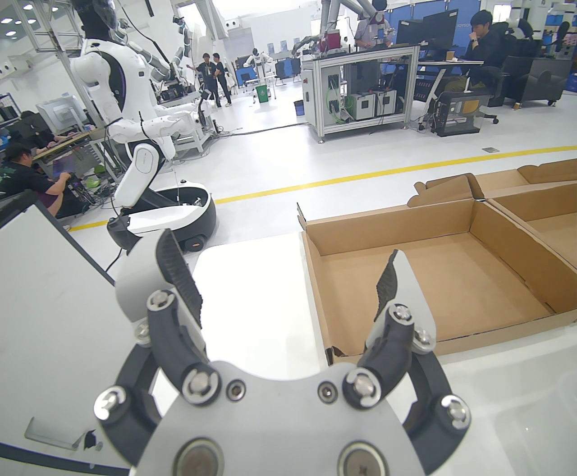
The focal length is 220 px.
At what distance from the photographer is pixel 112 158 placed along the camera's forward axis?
2.822m

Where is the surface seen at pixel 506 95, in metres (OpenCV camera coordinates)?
(3.267, -2.116, 2.771)

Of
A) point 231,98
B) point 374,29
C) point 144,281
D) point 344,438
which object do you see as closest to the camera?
point 344,438

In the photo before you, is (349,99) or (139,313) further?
(349,99)

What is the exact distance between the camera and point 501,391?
0.693 feet

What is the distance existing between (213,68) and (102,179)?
3280 millimetres

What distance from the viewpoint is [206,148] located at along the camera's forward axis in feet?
11.421

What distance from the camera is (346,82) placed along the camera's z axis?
2.810 metres

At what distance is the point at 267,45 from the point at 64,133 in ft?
14.626

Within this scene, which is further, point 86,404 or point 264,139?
point 264,139

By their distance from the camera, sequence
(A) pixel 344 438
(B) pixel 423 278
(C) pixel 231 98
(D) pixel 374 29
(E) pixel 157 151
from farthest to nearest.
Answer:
(C) pixel 231 98, (D) pixel 374 29, (E) pixel 157 151, (B) pixel 423 278, (A) pixel 344 438

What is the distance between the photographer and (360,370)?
6.2cm

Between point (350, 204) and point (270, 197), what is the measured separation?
730mm

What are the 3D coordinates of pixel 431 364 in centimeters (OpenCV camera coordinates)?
(5.3, 4.4, 7.3)

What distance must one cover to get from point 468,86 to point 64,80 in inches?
228.57

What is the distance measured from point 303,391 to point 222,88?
5.914 metres

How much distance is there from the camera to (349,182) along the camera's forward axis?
1979 mm

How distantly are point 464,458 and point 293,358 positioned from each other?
20.5 cm

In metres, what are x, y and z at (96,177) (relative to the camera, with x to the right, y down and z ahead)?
(-2.745, -0.947, 3.072)

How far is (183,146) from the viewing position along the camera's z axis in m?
3.372

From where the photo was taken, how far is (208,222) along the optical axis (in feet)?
5.270

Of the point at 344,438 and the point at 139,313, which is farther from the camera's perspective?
the point at 139,313

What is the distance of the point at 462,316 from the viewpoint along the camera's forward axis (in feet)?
0.919
